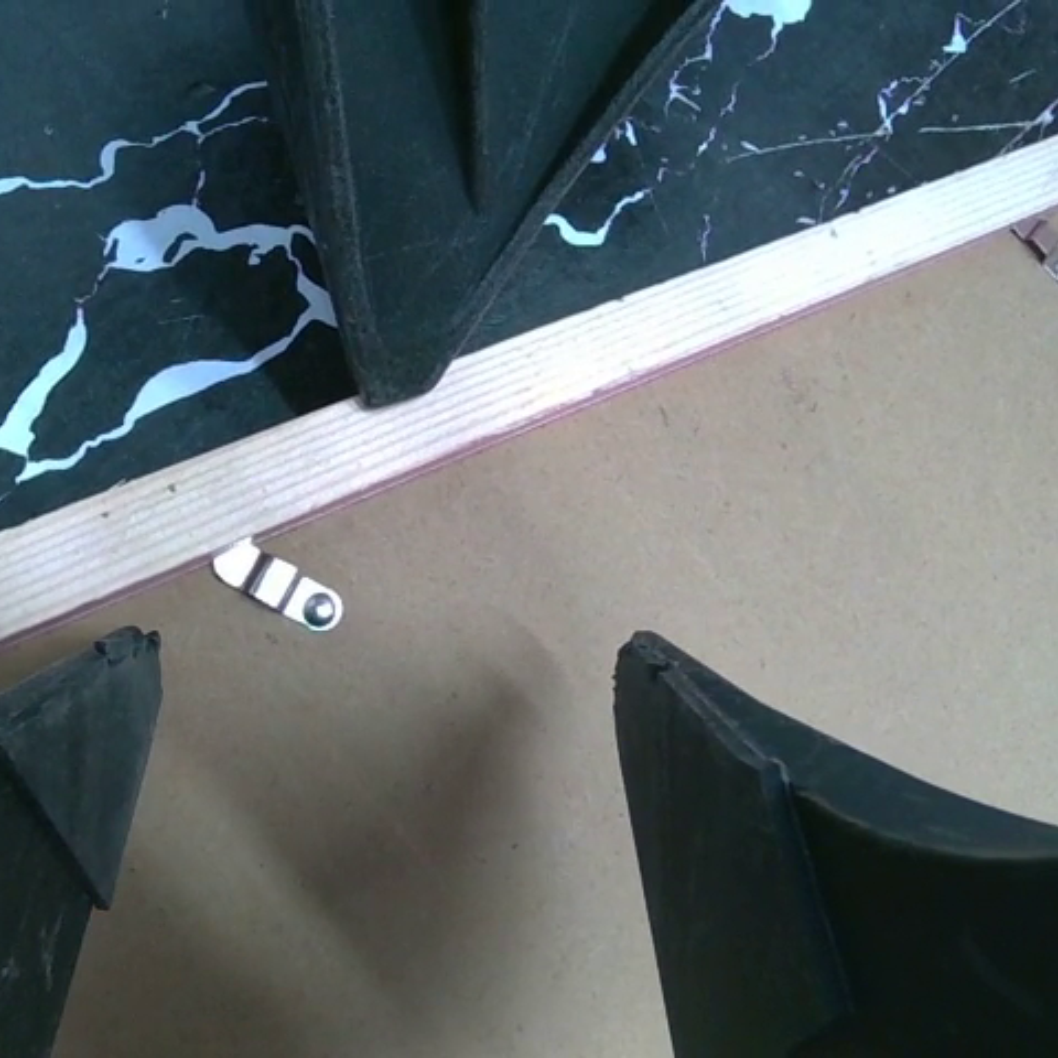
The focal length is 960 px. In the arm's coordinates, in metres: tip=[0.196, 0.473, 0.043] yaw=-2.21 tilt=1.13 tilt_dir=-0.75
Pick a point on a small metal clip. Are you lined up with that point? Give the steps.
Small metal clip: pixel (250, 571)
Spot straight below the gripper: (362, 662)
Gap right in the picture ≈ -0.019 m
Gap up in the picture ≈ 0.014 m
Picture right, in the arm's axes = (cos(yaw), sin(yaw)) = (cos(-2.21), sin(-2.21)) = (-0.597, -0.803)
Picture up, in the arm's axes = (-sin(yaw), cos(yaw)) = (0.803, -0.597)
Move = gap right × picture right + gap up × picture up = -0.019 × (-0.597, -0.803) + 0.014 × (0.803, -0.597) = (0.023, 0.007) m
Goal = tip + move = (0.196, 0.473) + (0.023, 0.007) = (0.219, 0.480) m
Length of the move = √(0.023² + 0.007²) = 0.024 m
Lined up (within 0.02 m)? 0.024 ≥ 0.02, so no
